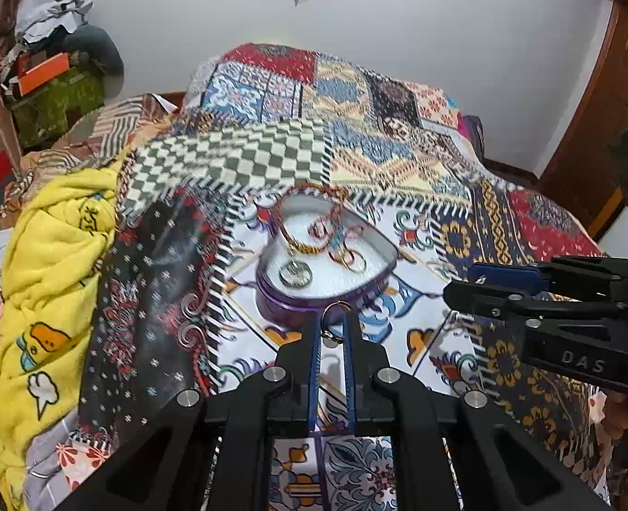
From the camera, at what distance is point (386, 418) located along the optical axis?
2.58 inches

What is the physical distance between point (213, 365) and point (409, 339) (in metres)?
0.135

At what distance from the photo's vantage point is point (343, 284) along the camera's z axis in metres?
0.181

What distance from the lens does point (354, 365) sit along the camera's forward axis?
86 mm

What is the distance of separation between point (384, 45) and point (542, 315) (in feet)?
5.020

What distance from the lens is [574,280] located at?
0.116m

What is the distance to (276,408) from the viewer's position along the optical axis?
7.1cm

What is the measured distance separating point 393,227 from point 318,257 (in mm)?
105

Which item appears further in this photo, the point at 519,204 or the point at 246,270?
the point at 519,204

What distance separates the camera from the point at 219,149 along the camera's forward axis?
29.0cm

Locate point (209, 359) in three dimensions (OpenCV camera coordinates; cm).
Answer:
(-6.9, 6.9, 16.8)

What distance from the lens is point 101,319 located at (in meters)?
0.233

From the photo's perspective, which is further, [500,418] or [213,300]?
[213,300]

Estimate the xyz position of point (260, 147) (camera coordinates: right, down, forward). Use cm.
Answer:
(-5.7, -11.2, 27.5)

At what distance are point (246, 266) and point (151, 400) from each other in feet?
0.408

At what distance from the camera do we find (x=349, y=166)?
0.295 m

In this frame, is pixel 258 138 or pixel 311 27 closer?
pixel 258 138

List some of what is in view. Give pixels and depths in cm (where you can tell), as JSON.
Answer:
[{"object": "small gold hoop earring", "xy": [335, 316]}, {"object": "purple heart-shaped tin", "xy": [286, 307], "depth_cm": 16.4}, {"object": "patchwork bedspread", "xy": [429, 248], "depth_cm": 26.0}]
